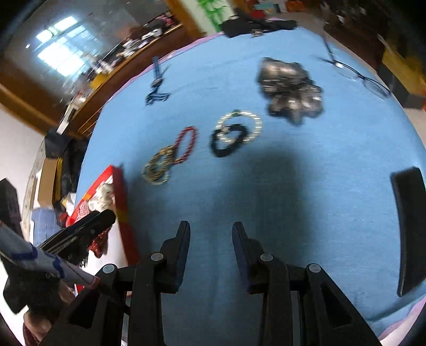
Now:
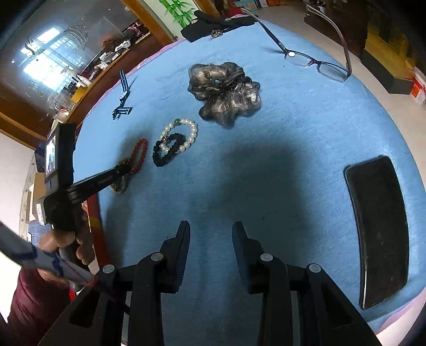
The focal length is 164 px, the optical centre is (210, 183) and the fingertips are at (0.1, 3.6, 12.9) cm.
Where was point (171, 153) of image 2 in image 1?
[234, 144]
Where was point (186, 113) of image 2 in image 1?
[244, 105]
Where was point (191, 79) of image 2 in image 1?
[261, 71]
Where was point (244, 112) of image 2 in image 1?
[312, 113]
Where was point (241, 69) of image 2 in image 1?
[305, 72]
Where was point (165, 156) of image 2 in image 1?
[227, 147]
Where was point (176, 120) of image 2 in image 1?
[235, 111]
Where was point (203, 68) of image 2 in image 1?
[275, 63]
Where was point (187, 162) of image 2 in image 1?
[252, 156]
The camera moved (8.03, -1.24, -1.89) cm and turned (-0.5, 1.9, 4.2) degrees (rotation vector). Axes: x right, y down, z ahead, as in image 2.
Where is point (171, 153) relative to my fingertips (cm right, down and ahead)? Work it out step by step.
Match in image 1: (234, 144)
Lens distortion: small
Without the rotation = (234, 144) rotated by (0.5, -1.9, -4.2) degrees = (226, 141)
Shift in x = 226 - 171 = 55 px
Pixels from centre = 226 - 210 = 16 px
Depth = (focal length * move right - pixels from centre * move ahead) / shift = (164 * 8.03 - 16 * (-1.89)) / 55 = (1316.92 - (-30.24)) / 55 = 1347.16 / 55 = 24.5 cm
Right of the camera = (x - centre x) * depth / focal length = (171 - 210) * 24.5 / 164 = -5.8 cm
Down from the camera = (y - centre y) * depth / focal length = (153 - 183) * 24.5 / 164 = -4.5 cm
Offset = (right, down, depth) - fingertips = (-5.8, -4.5, 24.5) - (0.1, 3.6, 12.9) = (-5.9, -8.1, 11.6) cm
Between the fingers? no
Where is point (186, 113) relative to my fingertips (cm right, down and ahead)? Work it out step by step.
Match in image 1: (244, 105)
Lens distortion: too large to triangulate
Depth: about 26.6 cm
Right of the camera: about -4.2 cm
Down from the camera: about -12.4 cm
Offset = (right, down, depth) - fingertips = (-4.2, -12.4, 26.6) - (0.1, 3.6, 12.9) = (-4.3, -16.0, 13.7) cm
Between the fingers? no
